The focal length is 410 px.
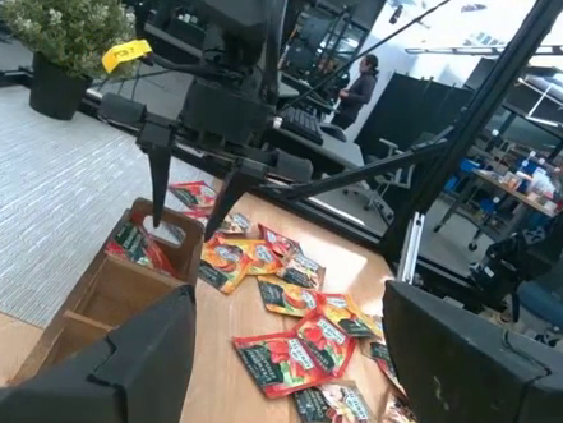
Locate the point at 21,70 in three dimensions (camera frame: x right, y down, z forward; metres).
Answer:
(-0.440, -0.238, 0.666)

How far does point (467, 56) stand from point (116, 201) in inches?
190.11

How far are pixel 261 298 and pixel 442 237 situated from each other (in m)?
4.141

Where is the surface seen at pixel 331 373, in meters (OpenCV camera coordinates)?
(0.046, 0.151, 0.386)

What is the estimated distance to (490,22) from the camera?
4.377m

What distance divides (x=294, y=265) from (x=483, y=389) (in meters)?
0.489

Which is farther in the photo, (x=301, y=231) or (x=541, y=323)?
(x=541, y=323)

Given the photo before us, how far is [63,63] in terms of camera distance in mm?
541

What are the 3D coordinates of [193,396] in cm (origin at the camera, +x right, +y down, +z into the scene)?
(-6.3, 13.3, 28.9)

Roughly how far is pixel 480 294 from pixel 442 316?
2.840 ft

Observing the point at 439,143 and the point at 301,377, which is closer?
the point at 301,377

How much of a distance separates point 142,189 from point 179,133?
23.3 cm

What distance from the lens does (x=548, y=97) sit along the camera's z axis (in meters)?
4.557

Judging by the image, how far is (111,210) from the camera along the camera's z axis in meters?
0.458

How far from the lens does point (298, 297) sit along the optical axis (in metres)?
0.487

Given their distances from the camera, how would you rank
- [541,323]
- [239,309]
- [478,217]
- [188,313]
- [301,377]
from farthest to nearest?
[478,217], [541,323], [239,309], [301,377], [188,313]

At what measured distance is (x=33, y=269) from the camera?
0.316 meters

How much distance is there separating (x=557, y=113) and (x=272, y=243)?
5.018 meters

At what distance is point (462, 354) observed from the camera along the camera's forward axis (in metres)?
0.074

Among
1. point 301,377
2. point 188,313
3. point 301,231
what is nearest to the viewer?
point 188,313

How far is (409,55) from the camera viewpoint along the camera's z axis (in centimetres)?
463.8

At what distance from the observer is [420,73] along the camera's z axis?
464.9 centimetres

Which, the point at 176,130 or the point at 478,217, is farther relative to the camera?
the point at 478,217
